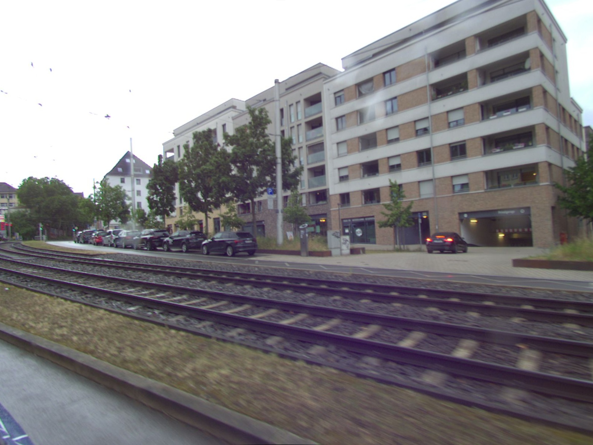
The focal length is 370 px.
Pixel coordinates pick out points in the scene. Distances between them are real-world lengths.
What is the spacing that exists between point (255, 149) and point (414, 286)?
51.2 feet

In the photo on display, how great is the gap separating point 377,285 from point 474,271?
5.81m

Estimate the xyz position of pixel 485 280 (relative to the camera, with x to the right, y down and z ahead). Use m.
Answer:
(5.45, 1.63, 10.89)

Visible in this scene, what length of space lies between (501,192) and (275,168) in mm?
19417

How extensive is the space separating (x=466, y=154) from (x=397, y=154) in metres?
6.53

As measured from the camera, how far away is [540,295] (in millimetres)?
8042

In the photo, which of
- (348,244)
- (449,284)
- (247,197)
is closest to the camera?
(449,284)

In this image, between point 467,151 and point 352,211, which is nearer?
point 467,151

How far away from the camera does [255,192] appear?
2350cm

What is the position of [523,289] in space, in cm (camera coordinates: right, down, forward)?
(507, 146, 849)

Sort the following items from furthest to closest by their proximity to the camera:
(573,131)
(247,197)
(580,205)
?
(573,131) → (580,205) → (247,197)

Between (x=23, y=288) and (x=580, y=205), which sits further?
(x=580, y=205)

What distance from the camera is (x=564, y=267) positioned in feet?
44.1

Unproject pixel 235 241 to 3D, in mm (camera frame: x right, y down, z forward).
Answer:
(-3441, 1042, 20784)

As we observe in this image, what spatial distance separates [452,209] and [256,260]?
2169 cm

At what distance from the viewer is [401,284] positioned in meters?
9.81

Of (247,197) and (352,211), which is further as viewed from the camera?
(352,211)

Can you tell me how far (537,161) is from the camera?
30706mm

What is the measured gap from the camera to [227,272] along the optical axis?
40.0ft

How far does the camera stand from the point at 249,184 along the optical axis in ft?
90.6

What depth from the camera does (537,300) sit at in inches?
282

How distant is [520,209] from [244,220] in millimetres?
35886

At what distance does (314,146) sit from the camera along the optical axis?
47.3 meters
